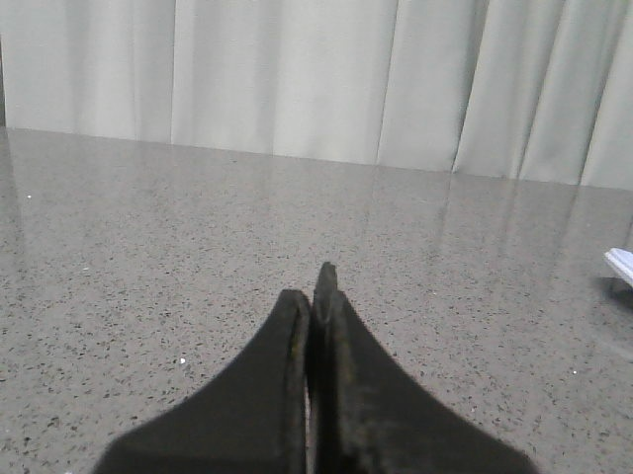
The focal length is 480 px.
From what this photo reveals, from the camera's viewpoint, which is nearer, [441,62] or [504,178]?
[441,62]

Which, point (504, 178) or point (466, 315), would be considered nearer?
point (466, 315)

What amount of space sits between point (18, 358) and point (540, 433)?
10.42 inches

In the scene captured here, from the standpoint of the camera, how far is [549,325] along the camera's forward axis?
0.335m

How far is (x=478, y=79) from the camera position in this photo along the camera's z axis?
68.7cm

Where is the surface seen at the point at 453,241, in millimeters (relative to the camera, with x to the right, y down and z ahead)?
(132, 26, 471)

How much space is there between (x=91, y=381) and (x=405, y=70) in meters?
0.585

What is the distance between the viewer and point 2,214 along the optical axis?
0.432 m

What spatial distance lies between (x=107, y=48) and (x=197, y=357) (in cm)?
58.0

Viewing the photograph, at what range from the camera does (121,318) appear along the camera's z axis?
0.969 feet

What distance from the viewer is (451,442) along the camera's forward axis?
6.2 centimetres

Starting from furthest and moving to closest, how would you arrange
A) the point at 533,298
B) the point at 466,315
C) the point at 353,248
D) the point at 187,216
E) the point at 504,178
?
the point at 504,178
the point at 187,216
the point at 353,248
the point at 533,298
the point at 466,315

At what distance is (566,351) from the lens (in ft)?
1.005

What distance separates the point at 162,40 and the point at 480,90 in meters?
0.455

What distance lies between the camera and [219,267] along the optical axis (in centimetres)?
37.2

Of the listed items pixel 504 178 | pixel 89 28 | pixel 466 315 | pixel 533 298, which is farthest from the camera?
pixel 504 178

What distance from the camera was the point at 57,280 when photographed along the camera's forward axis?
0.330m

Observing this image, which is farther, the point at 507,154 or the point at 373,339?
the point at 507,154

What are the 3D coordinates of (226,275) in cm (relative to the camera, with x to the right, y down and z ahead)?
(-6.8, 4.5, 36.0)

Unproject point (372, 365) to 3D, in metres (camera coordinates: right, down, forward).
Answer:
(0.009, 0.026, 0.084)

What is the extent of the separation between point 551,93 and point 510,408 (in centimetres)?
57.8

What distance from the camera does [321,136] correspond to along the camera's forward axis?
73.7 centimetres

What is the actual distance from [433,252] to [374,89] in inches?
13.53
